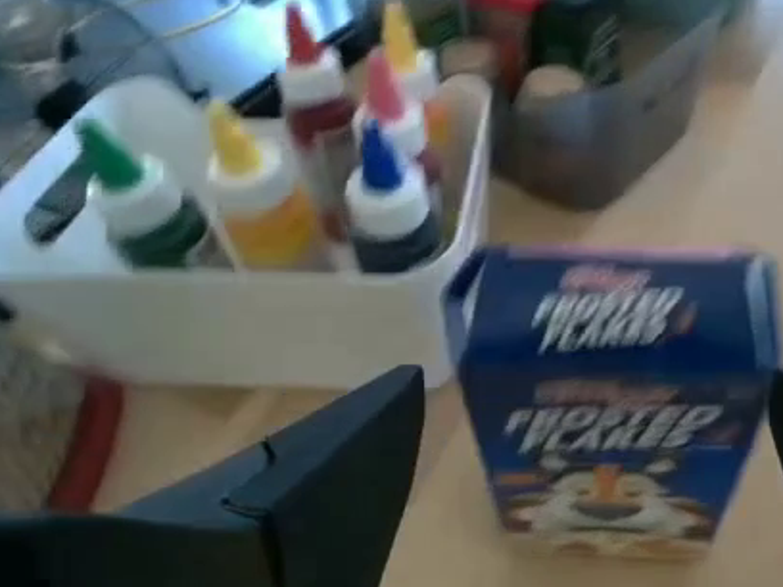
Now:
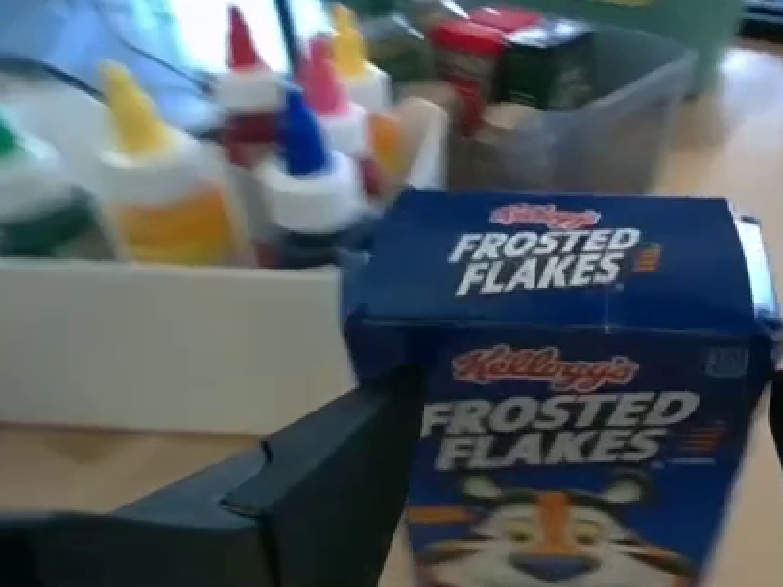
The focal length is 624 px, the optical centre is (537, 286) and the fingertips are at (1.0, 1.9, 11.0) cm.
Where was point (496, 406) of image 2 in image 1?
[567, 412]
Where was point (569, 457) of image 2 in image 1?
[621, 443]
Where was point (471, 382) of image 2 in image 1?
[549, 397]
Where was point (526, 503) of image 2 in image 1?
[587, 472]
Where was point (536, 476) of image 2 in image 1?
[595, 455]
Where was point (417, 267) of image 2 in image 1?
[510, 324]
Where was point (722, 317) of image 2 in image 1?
[737, 365]
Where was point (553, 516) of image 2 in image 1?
[607, 480]
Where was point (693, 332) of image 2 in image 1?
[716, 374]
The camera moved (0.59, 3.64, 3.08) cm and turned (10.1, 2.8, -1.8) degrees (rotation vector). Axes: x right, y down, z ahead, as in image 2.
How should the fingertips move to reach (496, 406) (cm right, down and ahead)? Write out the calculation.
In image 1: (567, 412)
Lens distortion: small
With the camera's turn undone = (567, 412) rotated by (-10.1, -2.8, 1.8) degrees = (531, 532)
Shift in y = 532 - 406 = 126 px
Pixels from centre = 532 - 286 = 246 px
Depth = (focal length * move down - pixels from centre * move ahead) / shift = (624 * 3.64 - 246 * 3.08) / 126 = (2271.36 - 757.68) / 126 = 1513.68 / 126 = 12.0 cm
Right of the camera = (x - centre x) * depth / focal length = (496 - 537) * 12.0 / 624 = -0.8 cm
Down from the camera = (y - centre y) * depth / focal length = (406 - 286) * 12.0 / 624 = 2.3 cm
From the fingertips = (right, down, depth) - fingertips = (-0.8, 2.3, 12.0) - (1.0, 1.9, 11.0) = (-1.8, 0.4, 1.0) cm
If I closed now, would that point be between the fingertips? maybe
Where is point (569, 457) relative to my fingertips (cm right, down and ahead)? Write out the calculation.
In image 1: (621, 443)
Lens distortion: small
With the camera's turn undone = (621, 443) rotated by (-10.1, -2.8, 1.8) degrees = (587, 568)
Shift in y = 568 - 457 = 111 px
Pixels from centre = 568 - 286 = 282 px
Depth = (focal length * move down - pixels from centre * move ahead) / shift = (624 * 3.64 - 282 * 3.08) / 111 = (2271.36 - 868.56) / 111 = 1402.8 / 111 = 12.6 cm
Right of the camera = (x - centre x) * depth / focal length = (569 - 537) * 12.6 / 624 = 0.6 cm
Down from the camera = (y - centre y) * depth / focal length = (457 - 286) * 12.6 / 624 = 3.5 cm
From the fingertips = (right, down, depth) - fingertips = (0.6, 3.5, 12.6) - (1.0, 1.9, 11.0) = (-0.4, 1.6, 1.6) cm
If I closed now, would that point be between the fingertips? no
